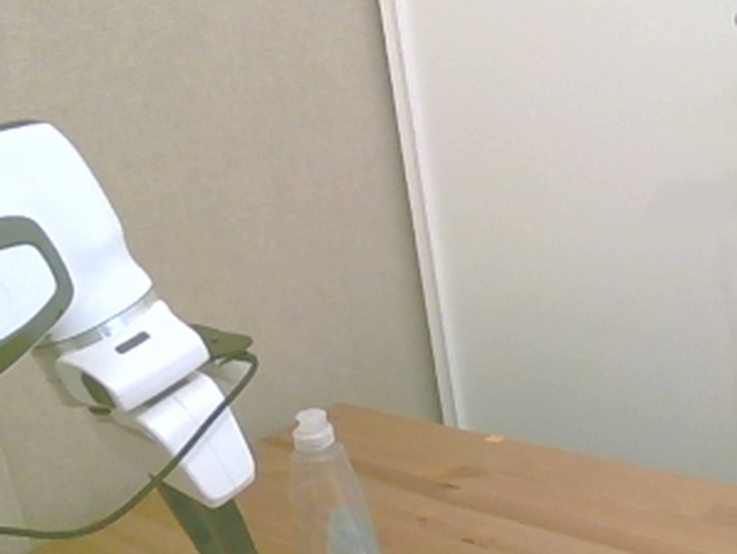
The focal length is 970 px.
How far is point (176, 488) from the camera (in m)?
0.72
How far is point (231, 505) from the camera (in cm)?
65.3
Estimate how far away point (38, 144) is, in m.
0.58
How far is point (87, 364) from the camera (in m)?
0.59
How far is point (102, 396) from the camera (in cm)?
58.9
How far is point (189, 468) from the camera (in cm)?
58.4
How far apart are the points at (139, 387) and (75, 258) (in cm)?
8.9
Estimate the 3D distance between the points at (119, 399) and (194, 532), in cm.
19.7
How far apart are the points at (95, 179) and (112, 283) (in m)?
0.07
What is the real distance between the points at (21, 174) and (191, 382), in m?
0.16
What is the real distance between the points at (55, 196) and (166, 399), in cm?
13.8
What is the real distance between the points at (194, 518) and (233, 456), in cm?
15.7
